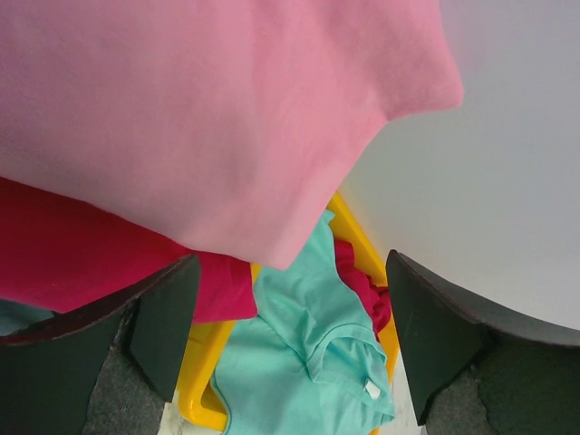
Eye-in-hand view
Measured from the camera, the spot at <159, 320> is 10.6 centimeters away.
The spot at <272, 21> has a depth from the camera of 17.2 centimeters.
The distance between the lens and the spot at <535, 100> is 22.9 centimeters.
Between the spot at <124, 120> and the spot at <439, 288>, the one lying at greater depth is the spot at <124, 120>.
